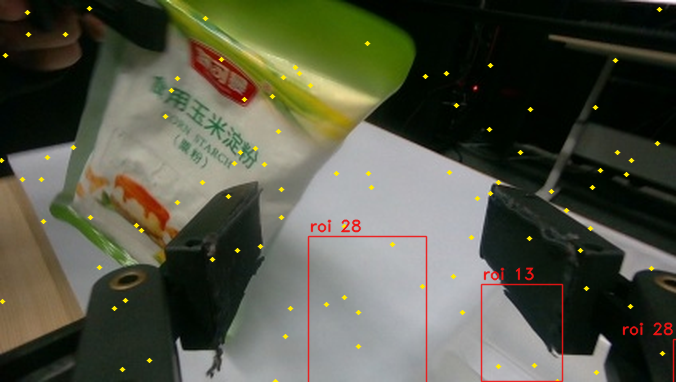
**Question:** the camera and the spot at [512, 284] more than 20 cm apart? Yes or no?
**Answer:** no

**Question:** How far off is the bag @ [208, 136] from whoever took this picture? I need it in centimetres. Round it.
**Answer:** ~18 cm

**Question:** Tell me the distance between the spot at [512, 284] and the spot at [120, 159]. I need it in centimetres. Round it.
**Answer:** ~20 cm

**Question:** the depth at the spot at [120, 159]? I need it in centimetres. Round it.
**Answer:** ~19 cm

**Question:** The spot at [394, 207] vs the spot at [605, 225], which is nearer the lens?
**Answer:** the spot at [394, 207]

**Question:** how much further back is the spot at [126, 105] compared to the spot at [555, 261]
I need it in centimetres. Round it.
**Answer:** ~11 cm

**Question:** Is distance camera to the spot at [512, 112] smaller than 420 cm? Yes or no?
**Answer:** yes

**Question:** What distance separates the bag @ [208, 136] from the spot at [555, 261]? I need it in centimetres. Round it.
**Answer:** ~16 cm

